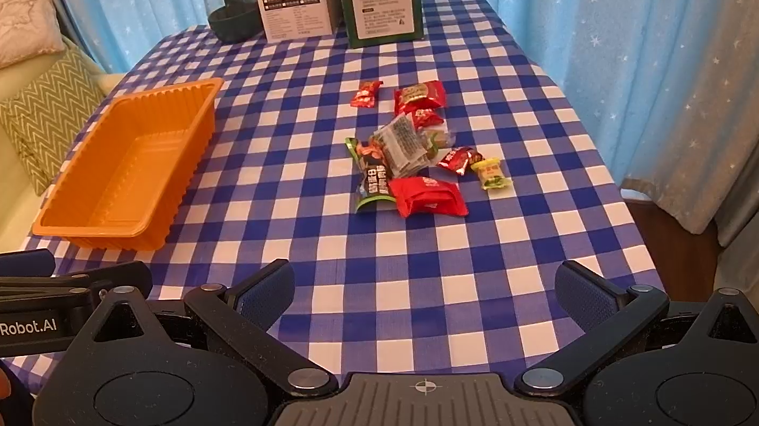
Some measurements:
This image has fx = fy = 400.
If the green pouch stays put, which way does the yellow candy go to reach it, right or left?
a) right
b) left
b) left
Relative to the red packet at [428, 196], how far left/right, up/down and forward/back is the green pouch at [372, 180], using the camera's directions?
a) left 5.6 centimetres; up 1.4 centimetres; forward 2.9 centimetres
b) right 5.6 centimetres; up 1.4 centimetres; forward 2.9 centimetres
a) left 5.6 centimetres; up 1.4 centimetres; forward 2.9 centimetres
With an aperture of 2 centimetres, is the gripper too narrow for the red packet?
a) No
b) Yes
b) Yes
